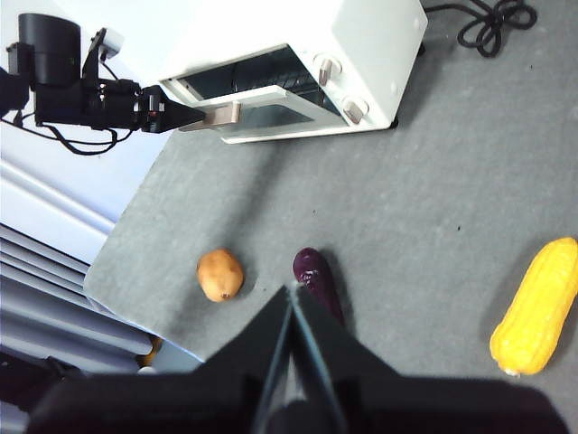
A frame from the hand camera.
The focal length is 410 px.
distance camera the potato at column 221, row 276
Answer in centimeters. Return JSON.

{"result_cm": 58.6}

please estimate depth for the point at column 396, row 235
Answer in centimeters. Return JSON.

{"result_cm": 50.5}

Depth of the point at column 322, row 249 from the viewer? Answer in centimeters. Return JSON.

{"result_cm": 56.2}

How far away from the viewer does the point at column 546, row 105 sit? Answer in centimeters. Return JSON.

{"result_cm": 47.5}

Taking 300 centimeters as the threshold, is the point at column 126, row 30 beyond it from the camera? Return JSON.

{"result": false}

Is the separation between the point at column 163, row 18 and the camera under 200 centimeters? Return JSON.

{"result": true}

